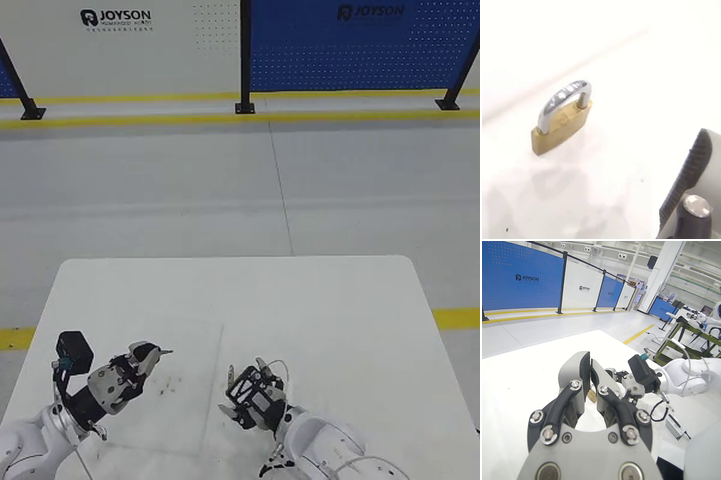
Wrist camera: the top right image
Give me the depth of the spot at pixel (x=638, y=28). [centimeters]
Roughly 24.7cm from the viewpoint.
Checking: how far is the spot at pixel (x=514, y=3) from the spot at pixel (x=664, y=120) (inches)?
My estimate is 6.9in.
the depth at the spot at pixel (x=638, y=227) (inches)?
Roughly 6.7in from the viewpoint.
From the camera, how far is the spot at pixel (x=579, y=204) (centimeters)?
About 16.8cm from the camera.
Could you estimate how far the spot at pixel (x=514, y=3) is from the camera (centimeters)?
Roughly 22.9cm from the viewpoint.
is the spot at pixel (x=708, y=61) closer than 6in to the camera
No
